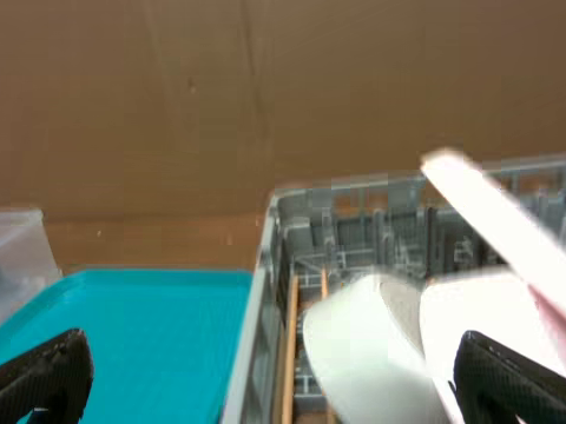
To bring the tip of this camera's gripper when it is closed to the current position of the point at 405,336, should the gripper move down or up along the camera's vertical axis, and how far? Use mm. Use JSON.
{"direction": "down", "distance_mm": 31}

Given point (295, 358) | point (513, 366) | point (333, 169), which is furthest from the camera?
point (333, 169)

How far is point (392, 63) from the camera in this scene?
1.685 ft

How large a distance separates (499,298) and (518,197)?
26.8 cm

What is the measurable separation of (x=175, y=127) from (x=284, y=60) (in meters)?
0.21

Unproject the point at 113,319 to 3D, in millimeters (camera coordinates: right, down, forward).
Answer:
(-196, 125, 435)

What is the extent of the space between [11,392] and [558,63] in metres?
0.61

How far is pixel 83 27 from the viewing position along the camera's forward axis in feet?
1.88

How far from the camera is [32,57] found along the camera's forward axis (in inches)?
24.03

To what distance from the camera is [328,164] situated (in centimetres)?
59.0

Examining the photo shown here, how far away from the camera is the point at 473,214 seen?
0.23 m

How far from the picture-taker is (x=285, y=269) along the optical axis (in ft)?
1.38

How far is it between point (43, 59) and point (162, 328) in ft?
1.64

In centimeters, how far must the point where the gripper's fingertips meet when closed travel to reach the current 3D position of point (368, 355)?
12.3

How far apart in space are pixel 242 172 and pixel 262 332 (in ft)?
1.29

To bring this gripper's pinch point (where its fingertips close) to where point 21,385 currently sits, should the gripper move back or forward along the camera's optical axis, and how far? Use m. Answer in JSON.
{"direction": "back", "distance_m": 0.027}

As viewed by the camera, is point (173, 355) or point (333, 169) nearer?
point (173, 355)

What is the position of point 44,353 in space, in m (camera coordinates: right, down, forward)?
(-0.049, 0.029, 0.076)

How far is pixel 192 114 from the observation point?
1.965ft

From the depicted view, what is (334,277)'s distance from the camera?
0.43 meters

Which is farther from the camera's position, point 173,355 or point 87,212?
point 87,212

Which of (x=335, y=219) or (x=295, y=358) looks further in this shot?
(x=335, y=219)

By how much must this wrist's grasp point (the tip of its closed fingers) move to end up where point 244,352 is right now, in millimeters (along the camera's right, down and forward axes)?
(-20, 49, 130)

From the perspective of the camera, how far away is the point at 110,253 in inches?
23.61

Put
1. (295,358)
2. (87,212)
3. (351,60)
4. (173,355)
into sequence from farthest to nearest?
(87,212) → (351,60) → (173,355) → (295,358)

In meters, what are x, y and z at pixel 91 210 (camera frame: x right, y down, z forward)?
(-0.368, -0.003, 0.721)

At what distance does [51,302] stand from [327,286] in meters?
0.35
